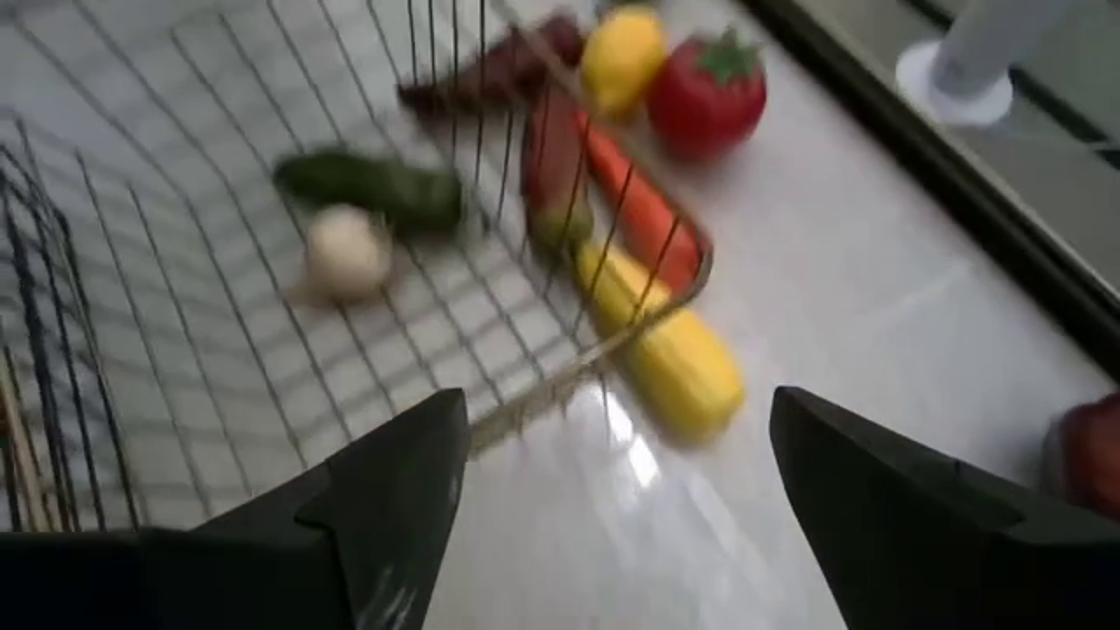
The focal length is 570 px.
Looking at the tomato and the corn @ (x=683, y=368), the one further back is the tomato.
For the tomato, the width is 6.7 cm.
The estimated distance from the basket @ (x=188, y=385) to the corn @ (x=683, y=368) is 26.2 cm.
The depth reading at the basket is 30.6 cm.
